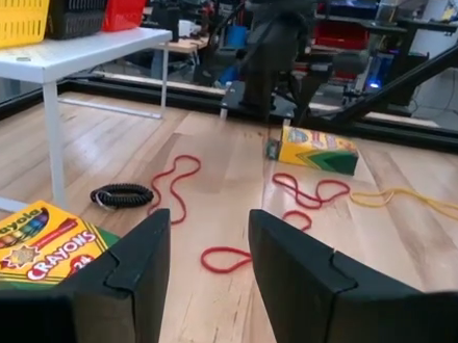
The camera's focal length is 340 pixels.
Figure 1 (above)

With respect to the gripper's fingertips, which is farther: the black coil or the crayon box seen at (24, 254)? The black coil.
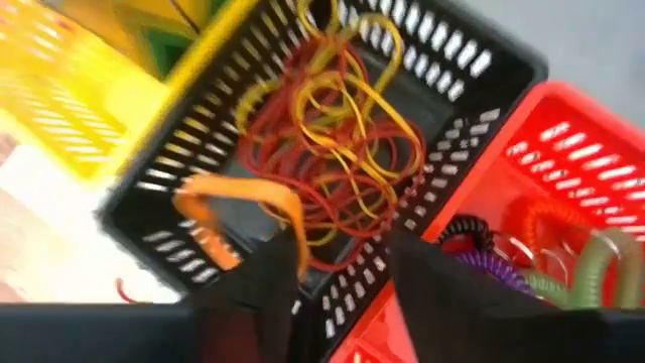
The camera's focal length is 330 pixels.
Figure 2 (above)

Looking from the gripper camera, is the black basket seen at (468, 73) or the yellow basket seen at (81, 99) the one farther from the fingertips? The yellow basket.
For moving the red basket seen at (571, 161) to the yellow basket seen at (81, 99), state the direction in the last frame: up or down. Up.
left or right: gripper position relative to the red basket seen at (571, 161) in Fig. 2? Left.
